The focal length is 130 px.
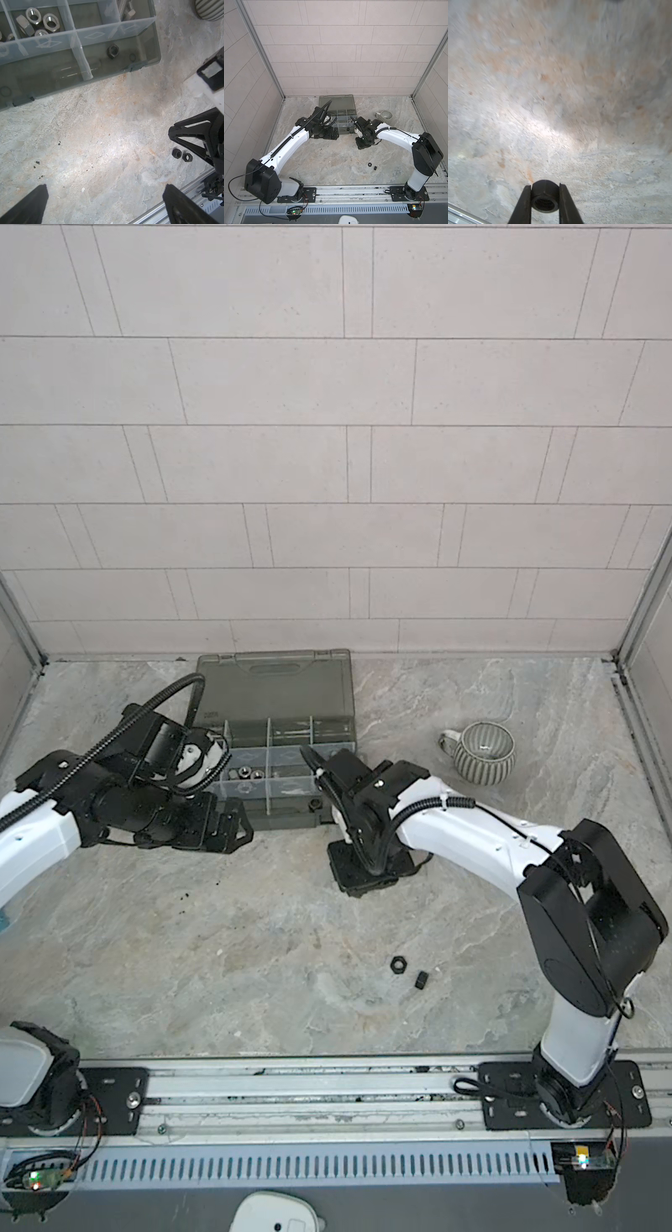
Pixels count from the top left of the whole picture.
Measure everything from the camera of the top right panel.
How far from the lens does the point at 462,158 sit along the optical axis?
0.164 metres

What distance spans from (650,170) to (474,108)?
20.9 cm

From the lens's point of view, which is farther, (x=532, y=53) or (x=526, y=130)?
(x=526, y=130)

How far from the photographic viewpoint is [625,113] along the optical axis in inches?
5.09

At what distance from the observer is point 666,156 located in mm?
139

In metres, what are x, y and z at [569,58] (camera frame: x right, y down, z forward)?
(0.008, -0.045, 0.119)

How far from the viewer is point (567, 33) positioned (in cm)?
11.3

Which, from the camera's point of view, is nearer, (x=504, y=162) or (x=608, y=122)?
(x=608, y=122)

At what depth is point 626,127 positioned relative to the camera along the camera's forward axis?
13.3 cm

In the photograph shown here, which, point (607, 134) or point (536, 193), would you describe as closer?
point (536, 193)

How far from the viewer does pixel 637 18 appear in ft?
0.355

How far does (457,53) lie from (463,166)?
14.8 cm

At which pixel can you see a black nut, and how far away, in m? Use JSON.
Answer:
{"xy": [544, 198], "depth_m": 0.084}

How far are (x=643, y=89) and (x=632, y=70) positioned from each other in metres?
0.019

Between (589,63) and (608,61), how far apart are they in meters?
0.016

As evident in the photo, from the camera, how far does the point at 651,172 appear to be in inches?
5.74

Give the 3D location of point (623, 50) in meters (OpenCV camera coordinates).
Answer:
(0.051, -0.047, 0.115)

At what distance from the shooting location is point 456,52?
4.87 inches
